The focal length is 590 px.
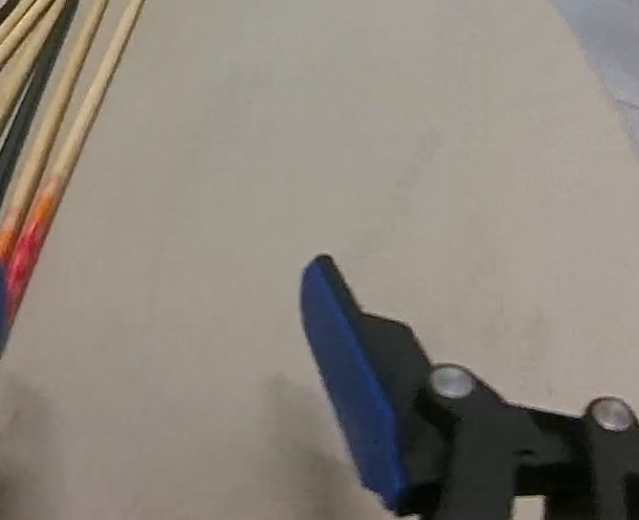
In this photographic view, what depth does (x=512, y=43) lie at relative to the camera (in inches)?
11.03

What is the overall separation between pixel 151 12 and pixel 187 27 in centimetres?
2.2

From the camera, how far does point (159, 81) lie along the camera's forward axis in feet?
0.732

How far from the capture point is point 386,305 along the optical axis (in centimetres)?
18.0

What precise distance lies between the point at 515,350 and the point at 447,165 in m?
0.078

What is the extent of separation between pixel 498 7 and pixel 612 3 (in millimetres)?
1525

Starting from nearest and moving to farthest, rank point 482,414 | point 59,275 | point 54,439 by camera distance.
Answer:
point 482,414 → point 54,439 → point 59,275

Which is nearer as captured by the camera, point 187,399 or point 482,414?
point 482,414

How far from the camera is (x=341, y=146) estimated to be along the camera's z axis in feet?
0.710

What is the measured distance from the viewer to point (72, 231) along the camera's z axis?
0.572 feet

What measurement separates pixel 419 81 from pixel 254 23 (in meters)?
0.082

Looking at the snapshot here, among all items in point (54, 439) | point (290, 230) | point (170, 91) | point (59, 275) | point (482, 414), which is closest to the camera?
point (482, 414)

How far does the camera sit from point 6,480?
12.7cm

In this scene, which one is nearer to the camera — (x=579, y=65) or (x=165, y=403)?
(x=165, y=403)

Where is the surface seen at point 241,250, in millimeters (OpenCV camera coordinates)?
(-24, -3, 183)

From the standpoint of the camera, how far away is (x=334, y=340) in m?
0.102

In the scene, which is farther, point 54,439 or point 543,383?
point 543,383

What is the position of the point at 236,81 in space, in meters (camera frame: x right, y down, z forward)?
(-0.033, -0.072, 0.230)

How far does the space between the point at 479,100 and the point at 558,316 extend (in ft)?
0.349

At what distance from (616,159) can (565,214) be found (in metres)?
0.052

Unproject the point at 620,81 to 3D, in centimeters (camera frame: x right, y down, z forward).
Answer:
(74.2, -36.0, 122.9)

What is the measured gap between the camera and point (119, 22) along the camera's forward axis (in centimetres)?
24.4

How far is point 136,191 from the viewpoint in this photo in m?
0.189
